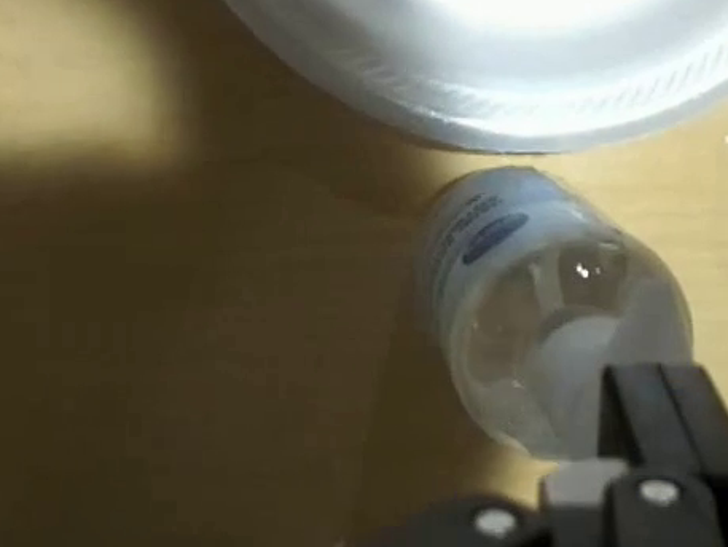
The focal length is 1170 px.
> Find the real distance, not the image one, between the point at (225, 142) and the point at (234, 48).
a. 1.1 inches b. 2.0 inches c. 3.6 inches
a
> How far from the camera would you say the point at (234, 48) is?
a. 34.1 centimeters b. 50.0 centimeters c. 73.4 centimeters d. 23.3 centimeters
a
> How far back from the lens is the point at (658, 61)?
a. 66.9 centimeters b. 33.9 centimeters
b
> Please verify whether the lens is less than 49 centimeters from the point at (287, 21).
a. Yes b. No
a
